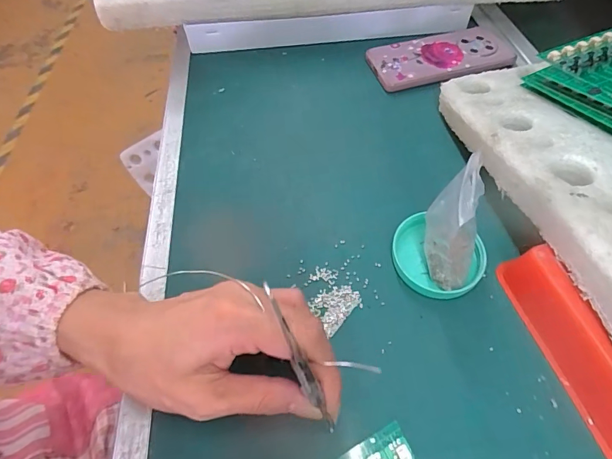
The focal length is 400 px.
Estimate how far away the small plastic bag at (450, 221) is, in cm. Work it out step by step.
Endpoints: (471, 153), (449, 290)
Actual size ≈ 9.4 cm
Apparent size = sqrt((471 - 449)^2 + (290 - 153)^2) = 139 px
Distance = focal length * actual size / apparent size = 400 * 9.4 / 139 = 27.1 cm
